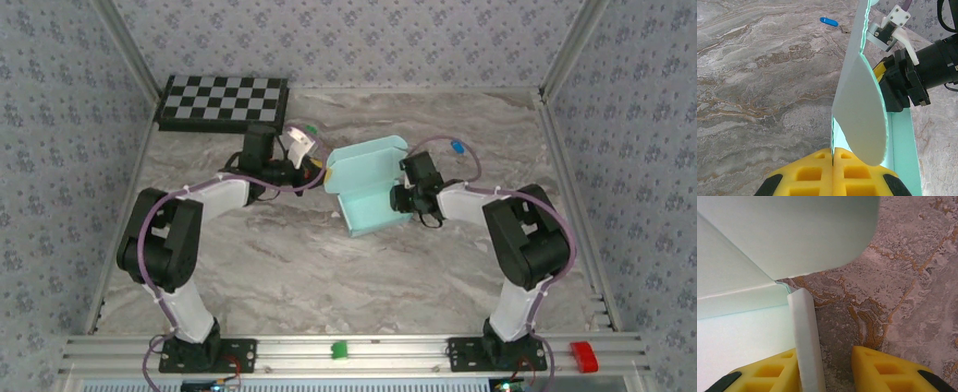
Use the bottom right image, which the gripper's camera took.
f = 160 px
Pixel (752, 338) is how far from the camera, in cm?
Answer: ~10.8 cm
is the white-edged card wall at (804, 335) closer than 10 cm to the camera
Answer: yes
Is pixel (755, 361) more distant from the camera than 4 cm?
Answer: yes
Say which is more distant from the camera: pixel (730, 356) or pixel (748, 373).
Answer: pixel (730, 356)
From the camera, how far is pixel (935, 351), in cm?
Answer: ~8.8 cm
What distance separates pixel (739, 354) from the camera, in cm?
Answer: ~10.8 cm
Camera-to-pixel (884, 296) range, in cm?
Answer: ~9.6 cm
